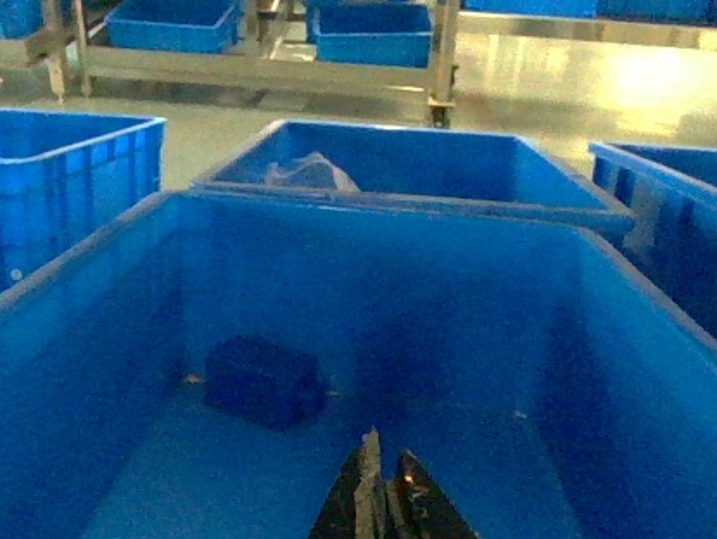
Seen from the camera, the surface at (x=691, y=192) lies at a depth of 64.8 cm.
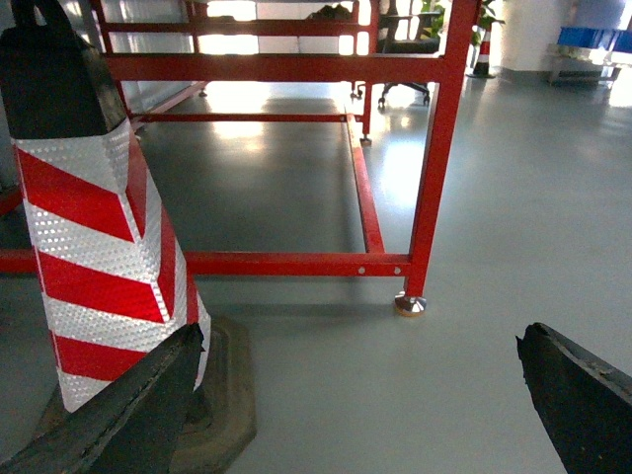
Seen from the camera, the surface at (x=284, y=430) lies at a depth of 68.9 cm.
